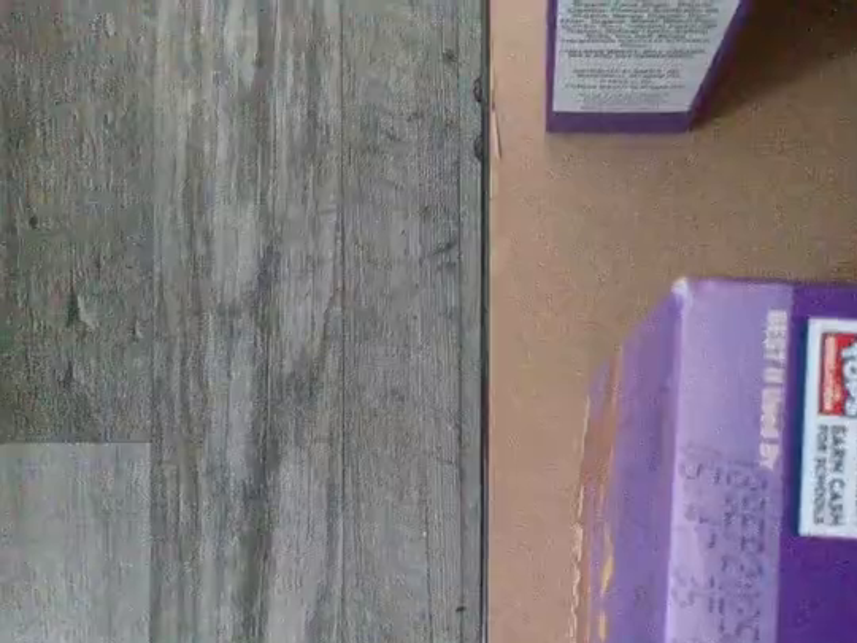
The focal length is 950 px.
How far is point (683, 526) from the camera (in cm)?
11.0
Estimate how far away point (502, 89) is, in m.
0.32
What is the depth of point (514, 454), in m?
0.31
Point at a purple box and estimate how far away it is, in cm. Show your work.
Position in the image: (632, 64)
Edges: (548, 65), (716, 65)
Size in the image = 716 - 548 = 168 px
Real size ≈ 4.4 cm
Depth = focal length · real size / size in the image = 950 · 4.4 / 168 = 24.9 cm
